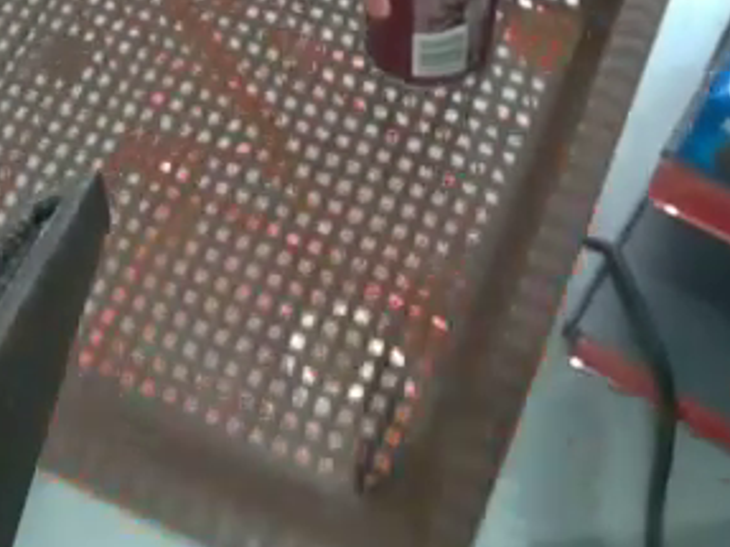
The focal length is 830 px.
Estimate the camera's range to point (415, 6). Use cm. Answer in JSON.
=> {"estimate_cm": 34.3}
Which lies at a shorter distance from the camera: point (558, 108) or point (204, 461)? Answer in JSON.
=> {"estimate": "point (204, 461)"}
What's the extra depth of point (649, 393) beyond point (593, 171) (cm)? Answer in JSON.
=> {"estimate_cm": 78.7}
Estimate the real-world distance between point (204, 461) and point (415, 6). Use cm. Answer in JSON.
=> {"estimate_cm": 20.4}
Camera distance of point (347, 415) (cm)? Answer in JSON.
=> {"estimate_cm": 34.7}
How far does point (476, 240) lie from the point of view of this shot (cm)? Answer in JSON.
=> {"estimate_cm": 37.7}
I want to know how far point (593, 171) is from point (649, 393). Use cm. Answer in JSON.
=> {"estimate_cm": 86.1}
